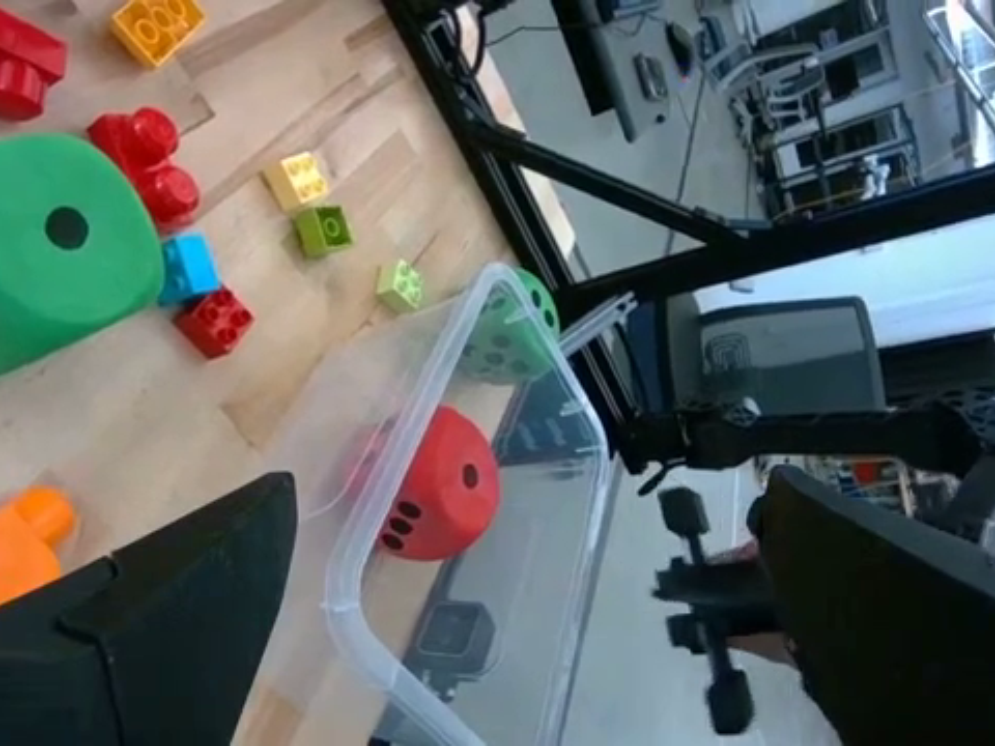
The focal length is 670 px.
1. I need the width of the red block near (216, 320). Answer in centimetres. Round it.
Approximately 4cm.
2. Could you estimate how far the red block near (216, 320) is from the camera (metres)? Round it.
Approximately 0.38m.
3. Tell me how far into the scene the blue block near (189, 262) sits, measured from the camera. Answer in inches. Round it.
Approximately 14in.
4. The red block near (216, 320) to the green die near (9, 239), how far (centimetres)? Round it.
Approximately 14cm.
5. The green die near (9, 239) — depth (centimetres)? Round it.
Approximately 24cm.
